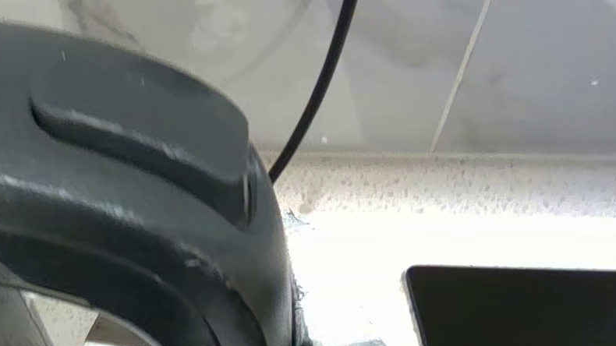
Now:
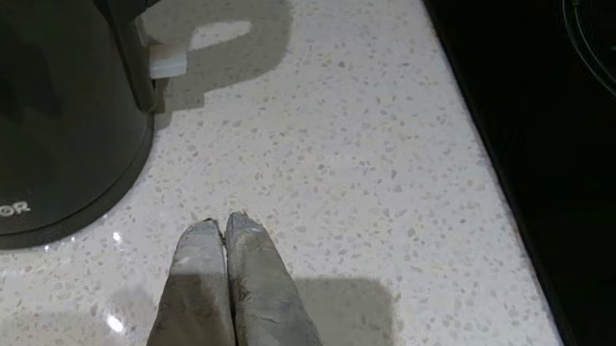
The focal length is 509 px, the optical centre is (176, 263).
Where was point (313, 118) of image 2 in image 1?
out of view
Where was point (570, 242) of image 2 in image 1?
out of view
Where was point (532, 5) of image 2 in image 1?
out of view
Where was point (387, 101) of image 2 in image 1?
out of view
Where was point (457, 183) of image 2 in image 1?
out of view
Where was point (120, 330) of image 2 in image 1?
out of view
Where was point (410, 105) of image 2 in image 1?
out of view
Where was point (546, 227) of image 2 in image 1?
out of view
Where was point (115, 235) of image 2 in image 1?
out of view
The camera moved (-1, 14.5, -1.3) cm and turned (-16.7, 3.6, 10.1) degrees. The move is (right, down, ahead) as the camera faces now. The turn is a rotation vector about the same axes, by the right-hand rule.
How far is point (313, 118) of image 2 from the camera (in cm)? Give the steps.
In image 1: out of view, so can't triangulate
Depth by eye: about 26.6 cm
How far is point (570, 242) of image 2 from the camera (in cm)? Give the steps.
In image 1: out of view, so can't triangulate
Depth by eye: about 22.2 cm
